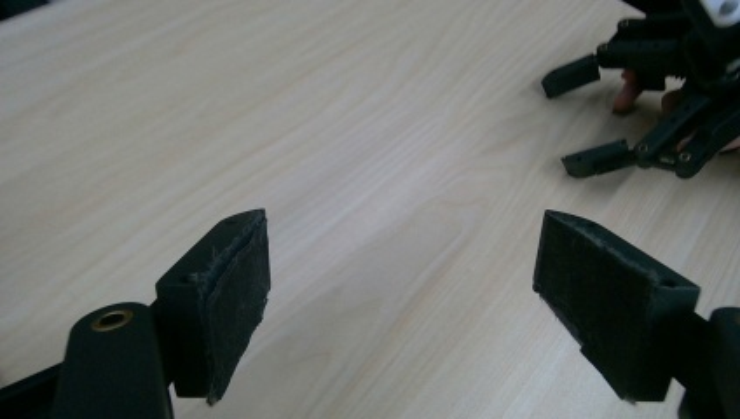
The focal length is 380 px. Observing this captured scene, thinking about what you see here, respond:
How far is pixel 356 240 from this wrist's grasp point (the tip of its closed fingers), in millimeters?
128

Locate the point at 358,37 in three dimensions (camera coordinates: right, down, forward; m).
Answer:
(-0.010, -0.151, 0.332)

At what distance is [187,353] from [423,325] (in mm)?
171

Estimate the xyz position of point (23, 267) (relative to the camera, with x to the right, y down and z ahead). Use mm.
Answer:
(-197, 33, 213)

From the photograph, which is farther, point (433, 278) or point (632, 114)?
point (632, 114)

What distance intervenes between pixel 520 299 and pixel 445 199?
3.12 inches

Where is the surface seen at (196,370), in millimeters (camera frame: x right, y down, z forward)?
(-30, 28, 66)

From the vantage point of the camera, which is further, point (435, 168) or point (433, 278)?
point (435, 168)

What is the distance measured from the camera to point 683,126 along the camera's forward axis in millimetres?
239

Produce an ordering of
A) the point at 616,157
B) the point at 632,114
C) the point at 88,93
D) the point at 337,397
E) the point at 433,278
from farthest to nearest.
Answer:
1. the point at 632,114
2. the point at 88,93
3. the point at 616,157
4. the point at 433,278
5. the point at 337,397

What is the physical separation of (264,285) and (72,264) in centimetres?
19.3

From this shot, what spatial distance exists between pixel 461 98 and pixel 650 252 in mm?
175

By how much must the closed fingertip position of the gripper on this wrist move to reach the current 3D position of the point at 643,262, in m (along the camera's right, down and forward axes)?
(0.040, 0.002, -0.045)

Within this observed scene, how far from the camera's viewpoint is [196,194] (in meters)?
0.245

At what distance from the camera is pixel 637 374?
0.068 m

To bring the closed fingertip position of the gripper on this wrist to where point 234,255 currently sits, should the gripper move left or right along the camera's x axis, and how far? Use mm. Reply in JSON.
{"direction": "left", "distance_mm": 36}

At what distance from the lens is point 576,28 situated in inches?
14.52

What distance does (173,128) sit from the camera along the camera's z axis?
0.268 metres

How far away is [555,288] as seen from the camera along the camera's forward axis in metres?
0.089

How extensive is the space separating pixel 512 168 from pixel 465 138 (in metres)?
0.041

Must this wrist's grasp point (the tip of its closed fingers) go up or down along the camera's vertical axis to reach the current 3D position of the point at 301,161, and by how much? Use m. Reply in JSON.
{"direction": "up", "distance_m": 0.041}

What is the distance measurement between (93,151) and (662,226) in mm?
398

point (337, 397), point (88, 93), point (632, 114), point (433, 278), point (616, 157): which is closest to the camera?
point (337, 397)

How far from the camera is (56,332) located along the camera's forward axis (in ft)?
0.655

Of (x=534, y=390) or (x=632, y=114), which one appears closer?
(x=534, y=390)

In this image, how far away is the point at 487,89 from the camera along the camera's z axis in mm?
316

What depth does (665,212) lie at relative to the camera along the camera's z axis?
0.274 metres
